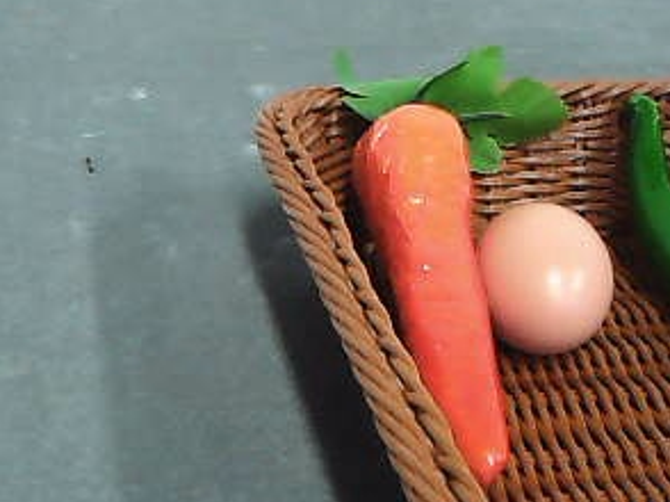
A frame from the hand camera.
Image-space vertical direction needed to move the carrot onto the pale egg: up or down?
down

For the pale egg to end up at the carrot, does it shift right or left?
left

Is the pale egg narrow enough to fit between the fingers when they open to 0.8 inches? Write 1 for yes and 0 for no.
0

